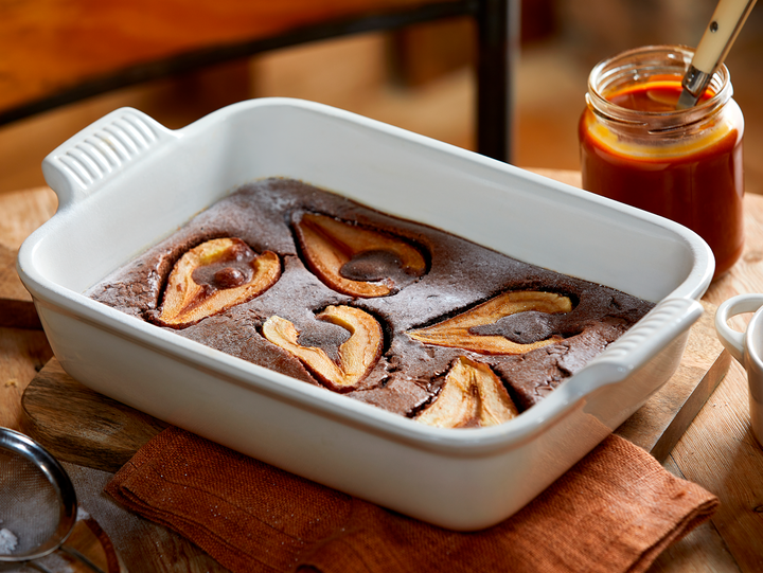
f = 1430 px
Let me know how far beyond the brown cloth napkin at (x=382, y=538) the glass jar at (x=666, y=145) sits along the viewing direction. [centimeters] 9.4
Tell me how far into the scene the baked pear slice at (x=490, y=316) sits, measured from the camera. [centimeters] 61.8
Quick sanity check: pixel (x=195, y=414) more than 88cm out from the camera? No.
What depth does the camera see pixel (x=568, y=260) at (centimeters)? 63.7
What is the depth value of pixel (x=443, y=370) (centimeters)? 58.7
